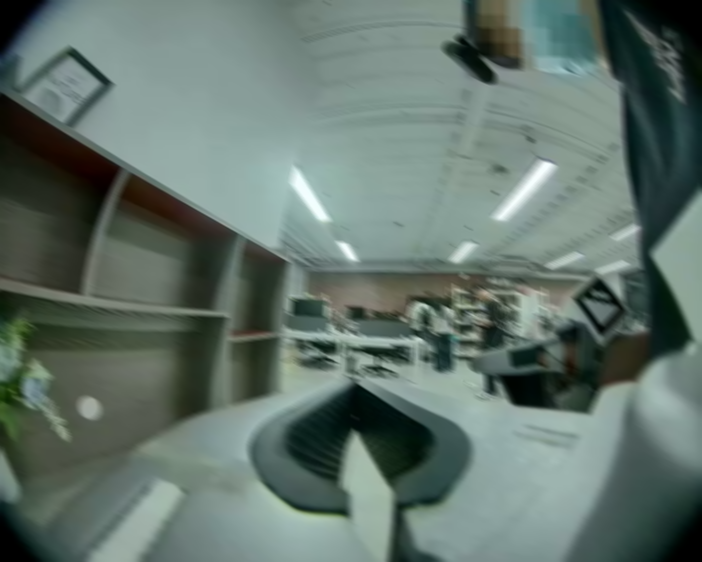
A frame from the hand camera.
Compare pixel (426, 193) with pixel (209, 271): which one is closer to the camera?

Pixel (209, 271)

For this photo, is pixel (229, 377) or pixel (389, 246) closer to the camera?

Pixel (229, 377)

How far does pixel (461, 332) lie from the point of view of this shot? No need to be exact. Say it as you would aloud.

Fourteen feet

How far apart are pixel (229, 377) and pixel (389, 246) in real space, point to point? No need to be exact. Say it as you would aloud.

Fifteen feet

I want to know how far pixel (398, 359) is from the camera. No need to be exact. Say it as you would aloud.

Fourteen feet

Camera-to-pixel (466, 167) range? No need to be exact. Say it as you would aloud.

Six feet

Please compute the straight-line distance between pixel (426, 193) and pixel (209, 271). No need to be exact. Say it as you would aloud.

Nine feet

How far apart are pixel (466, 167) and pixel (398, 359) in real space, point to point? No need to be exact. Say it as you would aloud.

Thirteen feet

